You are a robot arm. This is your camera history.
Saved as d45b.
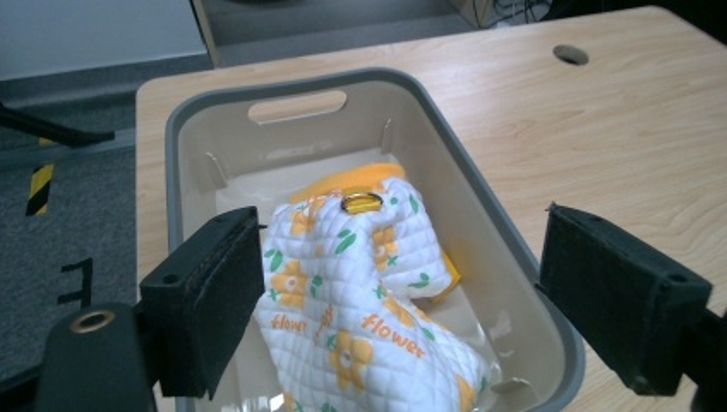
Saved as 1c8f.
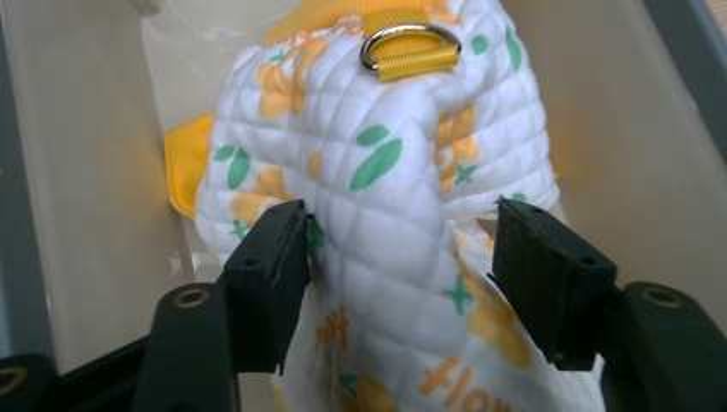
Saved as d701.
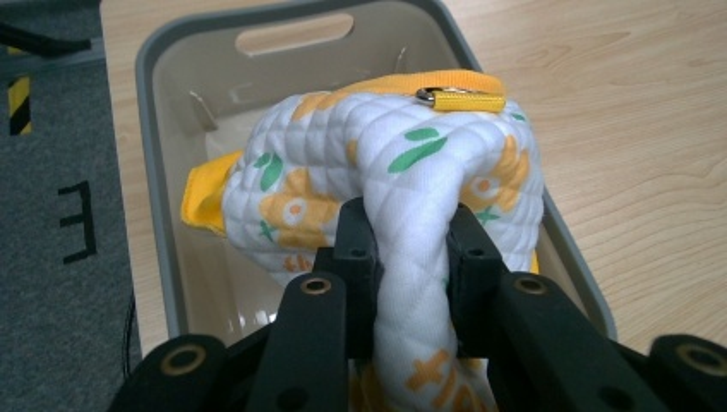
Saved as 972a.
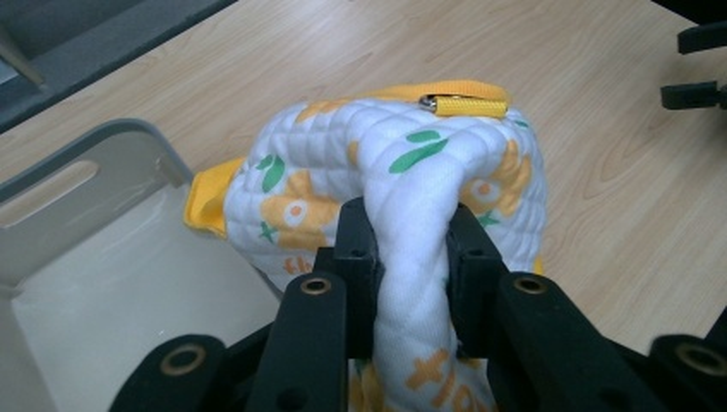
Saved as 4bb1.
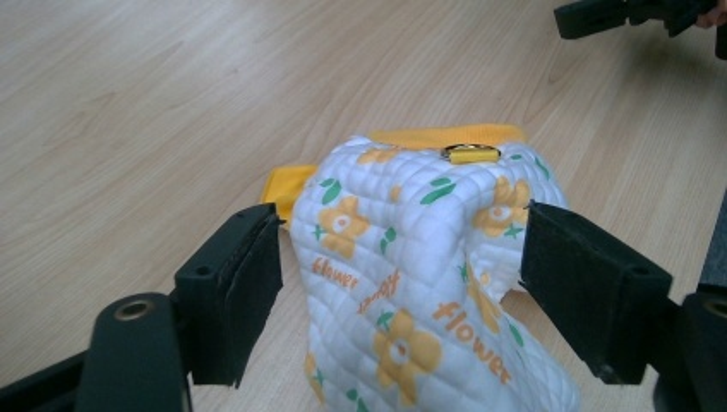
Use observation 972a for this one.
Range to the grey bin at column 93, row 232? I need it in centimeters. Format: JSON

{"estimate_cm": 34}

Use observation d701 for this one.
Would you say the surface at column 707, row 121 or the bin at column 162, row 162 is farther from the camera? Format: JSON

{"estimate": "surface at column 707, row 121"}

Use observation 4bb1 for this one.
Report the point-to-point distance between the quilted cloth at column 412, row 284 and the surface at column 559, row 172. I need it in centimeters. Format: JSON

{"estimate_cm": 18}

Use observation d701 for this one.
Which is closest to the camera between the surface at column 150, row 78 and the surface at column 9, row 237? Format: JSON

{"estimate": "surface at column 150, row 78"}

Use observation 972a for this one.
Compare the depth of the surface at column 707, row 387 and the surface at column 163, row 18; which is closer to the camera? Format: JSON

{"estimate": "surface at column 707, row 387"}

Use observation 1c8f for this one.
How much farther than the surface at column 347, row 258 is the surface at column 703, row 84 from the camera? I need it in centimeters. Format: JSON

{"estimate_cm": 2}

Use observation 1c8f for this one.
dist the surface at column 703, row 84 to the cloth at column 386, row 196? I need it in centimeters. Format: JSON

{"estimate_cm": 10}

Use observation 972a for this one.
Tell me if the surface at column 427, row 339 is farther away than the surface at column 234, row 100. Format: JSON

{"estimate": false}

